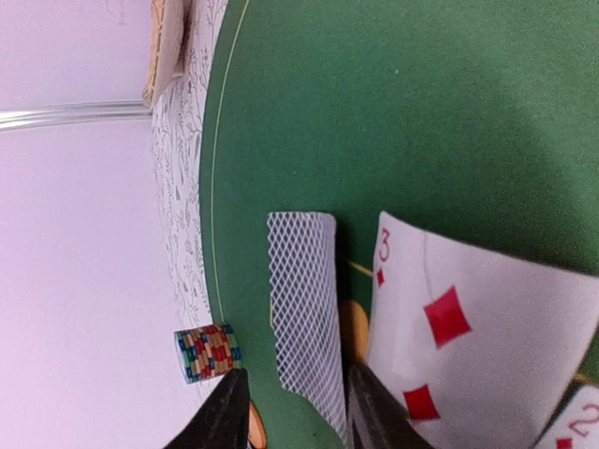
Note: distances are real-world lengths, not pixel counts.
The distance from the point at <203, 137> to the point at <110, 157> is 43.6 centimetres.
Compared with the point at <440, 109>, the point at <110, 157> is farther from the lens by 48.0 centimetres.
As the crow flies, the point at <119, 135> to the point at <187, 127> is 39.3 centimetres.
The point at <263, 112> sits 14.0 centimetres from the camera.
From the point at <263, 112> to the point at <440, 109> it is 9.2 centimetres.
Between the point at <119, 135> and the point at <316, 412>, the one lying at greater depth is the point at <119, 135>.
